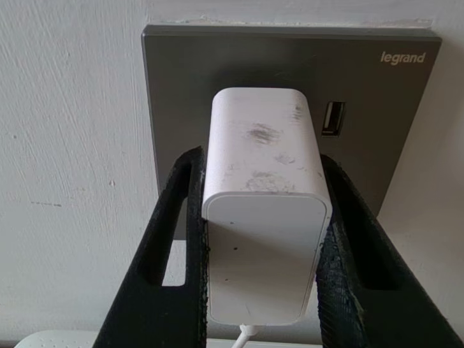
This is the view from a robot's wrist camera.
Query: How long would the white adapter be if I held it up to a ruler, in inches? Tell me briefly.
Result: My estimate is 2.8 inches.
Query: width of the white adapter, in inches? Tell me briefly.
Result: 1.2 inches, roughly.
Query: The white adapter or the dark grey wall socket, farther from camera? Tell me briefly.
Result: the dark grey wall socket
